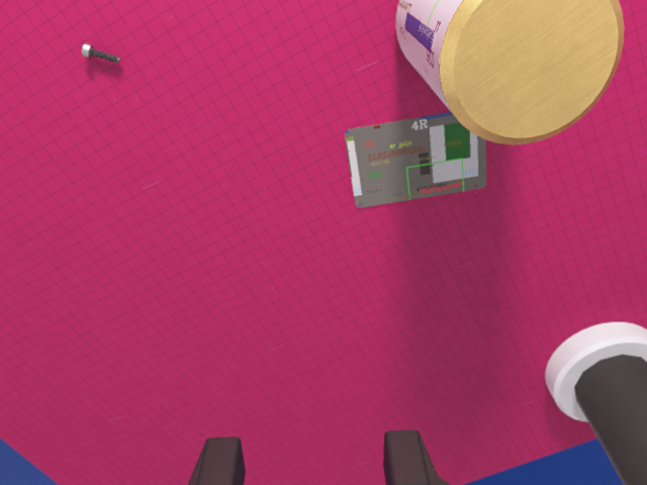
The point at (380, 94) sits 31 centimeters from the camera.
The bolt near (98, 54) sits 30 centimeters from the camera.
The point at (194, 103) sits 32 centimeters from the camera.
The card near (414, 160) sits 33 centimeters from the camera.
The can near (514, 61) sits 19 centimeters from the camera.
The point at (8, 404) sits 43 centimeters from the camera.
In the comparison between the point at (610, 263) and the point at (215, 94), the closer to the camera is the point at (215, 94).
